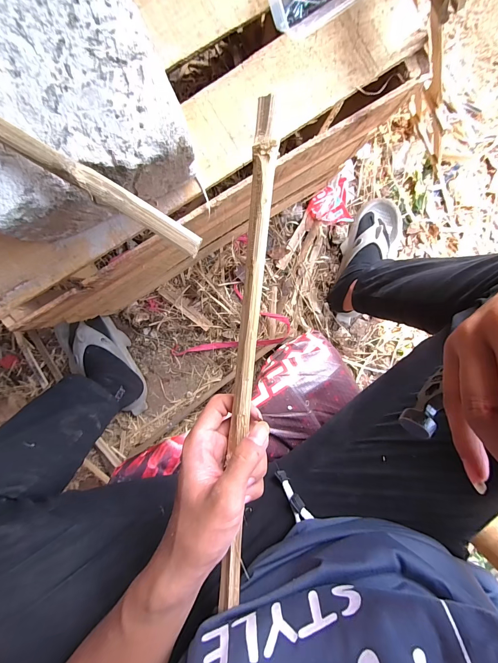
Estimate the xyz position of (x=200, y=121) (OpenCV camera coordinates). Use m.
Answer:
(-0.055, -0.237, 0.324)

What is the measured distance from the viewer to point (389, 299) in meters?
0.505

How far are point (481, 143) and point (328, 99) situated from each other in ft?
1.992

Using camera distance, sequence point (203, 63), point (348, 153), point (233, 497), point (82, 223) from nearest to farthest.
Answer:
point (233, 497)
point (82, 223)
point (348, 153)
point (203, 63)

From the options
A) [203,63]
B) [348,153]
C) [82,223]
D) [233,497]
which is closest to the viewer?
[233,497]

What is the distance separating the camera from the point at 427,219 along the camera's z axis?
2.272 feet

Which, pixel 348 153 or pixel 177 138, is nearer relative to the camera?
pixel 177 138

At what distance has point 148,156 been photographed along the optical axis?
243 mm

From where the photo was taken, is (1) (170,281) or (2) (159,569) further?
(1) (170,281)

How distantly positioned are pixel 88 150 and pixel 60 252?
0.459 ft

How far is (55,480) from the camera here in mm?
389

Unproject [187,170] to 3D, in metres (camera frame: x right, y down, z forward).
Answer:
(-0.063, -0.163, 0.291)

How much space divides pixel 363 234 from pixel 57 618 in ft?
2.440

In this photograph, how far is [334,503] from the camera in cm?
33.6

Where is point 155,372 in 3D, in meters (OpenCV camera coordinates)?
(-0.226, 0.099, 0.698)

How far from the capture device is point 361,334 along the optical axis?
74.7 cm

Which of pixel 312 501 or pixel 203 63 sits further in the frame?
pixel 203 63

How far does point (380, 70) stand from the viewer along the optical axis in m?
0.324

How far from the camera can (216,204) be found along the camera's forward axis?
0.344 m

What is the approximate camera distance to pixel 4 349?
649 mm

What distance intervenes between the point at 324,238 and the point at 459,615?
0.652 meters

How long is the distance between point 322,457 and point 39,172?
41.6 cm

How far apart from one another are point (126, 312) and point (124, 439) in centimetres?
29.8
